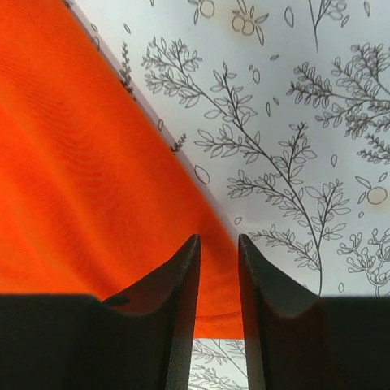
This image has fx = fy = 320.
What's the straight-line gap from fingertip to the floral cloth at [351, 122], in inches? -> 3.0 inches.
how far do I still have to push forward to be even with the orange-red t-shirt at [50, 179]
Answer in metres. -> 0.026 metres.
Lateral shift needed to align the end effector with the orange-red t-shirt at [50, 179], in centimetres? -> 8.3 centimetres to the left.
